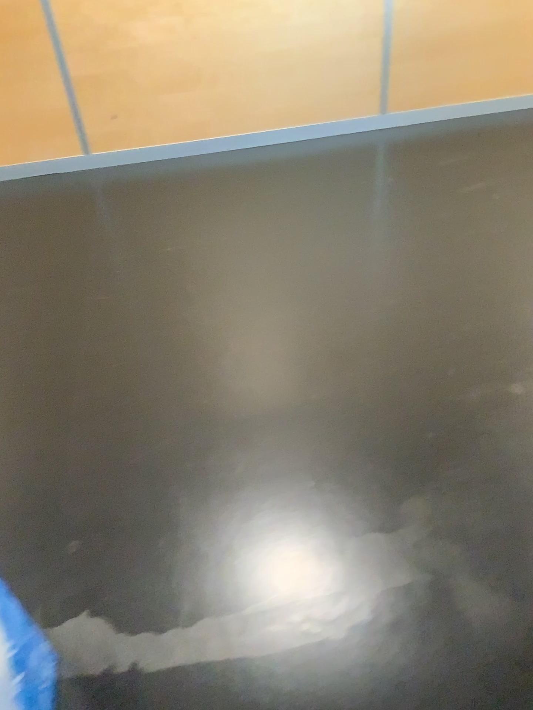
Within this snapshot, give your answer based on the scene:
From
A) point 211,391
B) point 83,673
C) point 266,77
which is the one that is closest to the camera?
point 83,673

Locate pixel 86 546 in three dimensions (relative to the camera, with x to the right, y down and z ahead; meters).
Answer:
(-0.45, 0.50, 1.48)

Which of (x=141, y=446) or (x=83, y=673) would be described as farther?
(x=141, y=446)

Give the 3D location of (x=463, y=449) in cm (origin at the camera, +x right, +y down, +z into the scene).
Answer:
(55, 28, 163)

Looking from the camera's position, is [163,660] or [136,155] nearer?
[163,660]

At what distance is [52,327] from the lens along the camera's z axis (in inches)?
85.8

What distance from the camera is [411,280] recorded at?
7.36 feet

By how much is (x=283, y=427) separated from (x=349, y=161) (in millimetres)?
1876

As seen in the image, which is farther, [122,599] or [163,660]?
[122,599]

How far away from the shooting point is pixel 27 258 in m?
2.57

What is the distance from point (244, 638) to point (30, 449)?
860mm

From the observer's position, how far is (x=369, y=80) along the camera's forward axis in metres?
3.17

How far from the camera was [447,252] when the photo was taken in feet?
7.78

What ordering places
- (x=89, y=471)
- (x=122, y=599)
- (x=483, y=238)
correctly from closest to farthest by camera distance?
(x=122, y=599), (x=89, y=471), (x=483, y=238)

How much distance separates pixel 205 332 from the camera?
2090 mm

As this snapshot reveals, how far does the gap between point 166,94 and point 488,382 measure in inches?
88.0

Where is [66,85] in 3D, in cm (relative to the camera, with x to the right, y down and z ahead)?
(-100, -131, 295)

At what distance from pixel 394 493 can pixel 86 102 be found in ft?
8.34

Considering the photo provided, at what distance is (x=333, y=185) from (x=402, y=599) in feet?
6.79

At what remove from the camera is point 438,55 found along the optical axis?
3154 mm

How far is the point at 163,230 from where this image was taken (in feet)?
8.76

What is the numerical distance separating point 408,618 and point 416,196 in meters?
1.98

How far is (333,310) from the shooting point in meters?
2.13
